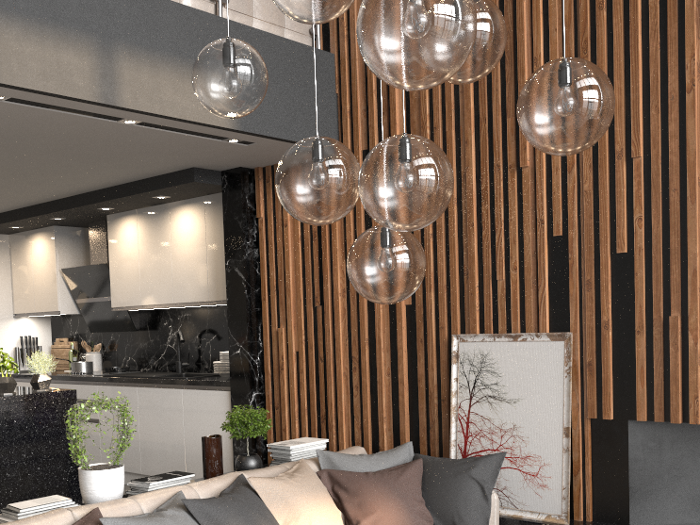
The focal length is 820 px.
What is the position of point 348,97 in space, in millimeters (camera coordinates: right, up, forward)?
(-17, 1025, 5372)

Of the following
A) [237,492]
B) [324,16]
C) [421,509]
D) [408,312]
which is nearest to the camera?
[324,16]

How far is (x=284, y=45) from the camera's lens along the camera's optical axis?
508 cm

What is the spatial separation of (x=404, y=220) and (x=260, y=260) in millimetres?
3868

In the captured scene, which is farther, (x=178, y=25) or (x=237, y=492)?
(x=178, y=25)

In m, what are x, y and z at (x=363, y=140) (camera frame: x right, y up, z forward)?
(0.08, 0.75, 5.30)

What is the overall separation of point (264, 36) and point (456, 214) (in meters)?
1.52

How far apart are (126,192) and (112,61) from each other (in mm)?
2227

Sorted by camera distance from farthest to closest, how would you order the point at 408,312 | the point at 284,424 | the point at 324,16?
the point at 284,424 → the point at 408,312 → the point at 324,16

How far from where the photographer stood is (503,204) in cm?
466

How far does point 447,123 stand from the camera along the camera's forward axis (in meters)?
4.89

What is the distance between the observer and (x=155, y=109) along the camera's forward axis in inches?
169

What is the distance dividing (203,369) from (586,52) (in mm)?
4060

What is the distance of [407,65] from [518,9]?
10.5 ft

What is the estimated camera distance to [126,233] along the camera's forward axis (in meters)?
6.99

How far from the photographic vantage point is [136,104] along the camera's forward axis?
421 cm

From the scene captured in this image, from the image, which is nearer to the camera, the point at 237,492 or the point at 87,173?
the point at 237,492

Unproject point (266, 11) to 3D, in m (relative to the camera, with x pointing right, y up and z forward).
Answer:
(-0.50, 1.47, 5.10)

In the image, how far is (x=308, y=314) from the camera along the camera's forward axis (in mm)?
5541

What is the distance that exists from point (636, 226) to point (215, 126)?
2266mm

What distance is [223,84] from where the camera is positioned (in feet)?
6.55

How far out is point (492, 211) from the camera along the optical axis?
185 inches

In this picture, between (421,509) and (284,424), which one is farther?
(284,424)
